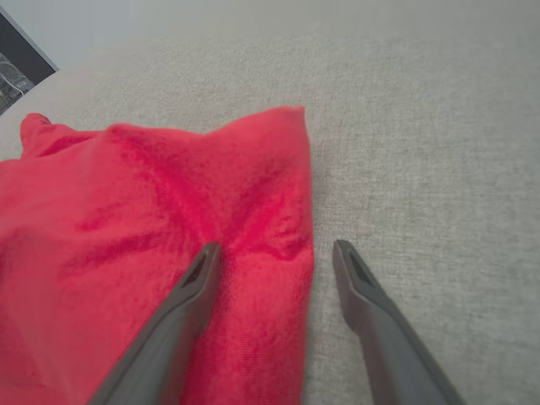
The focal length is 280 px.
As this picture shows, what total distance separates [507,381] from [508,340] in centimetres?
1.0

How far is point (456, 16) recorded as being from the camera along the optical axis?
0.161 m

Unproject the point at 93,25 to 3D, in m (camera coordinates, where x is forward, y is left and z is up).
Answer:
(0.682, 0.442, 0.444)

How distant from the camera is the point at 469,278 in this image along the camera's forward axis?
0.084 metres

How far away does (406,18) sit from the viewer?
17.5 centimetres

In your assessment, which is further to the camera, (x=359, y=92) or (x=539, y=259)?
(x=359, y=92)

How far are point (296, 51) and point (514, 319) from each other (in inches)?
7.38

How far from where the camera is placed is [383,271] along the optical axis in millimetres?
94

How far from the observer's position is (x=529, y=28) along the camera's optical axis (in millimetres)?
134

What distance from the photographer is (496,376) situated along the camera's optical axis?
2.80 inches

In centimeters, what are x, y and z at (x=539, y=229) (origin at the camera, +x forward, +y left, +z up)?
(8.3, -8.4, -0.9)

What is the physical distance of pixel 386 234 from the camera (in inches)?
3.94

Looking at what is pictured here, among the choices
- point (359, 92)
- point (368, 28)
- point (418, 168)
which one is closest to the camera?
point (418, 168)

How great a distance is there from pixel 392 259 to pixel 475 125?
6.7cm

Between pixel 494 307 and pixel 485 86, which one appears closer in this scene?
pixel 494 307

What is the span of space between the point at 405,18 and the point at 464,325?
0.607 ft

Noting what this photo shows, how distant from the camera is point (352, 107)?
141mm

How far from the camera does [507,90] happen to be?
11.4cm

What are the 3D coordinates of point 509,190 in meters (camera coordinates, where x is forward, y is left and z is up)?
(0.091, -0.081, 0.004)

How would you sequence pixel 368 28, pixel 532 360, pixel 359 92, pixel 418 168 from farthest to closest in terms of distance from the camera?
pixel 368 28
pixel 359 92
pixel 418 168
pixel 532 360

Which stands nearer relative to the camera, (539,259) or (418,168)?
(539,259)
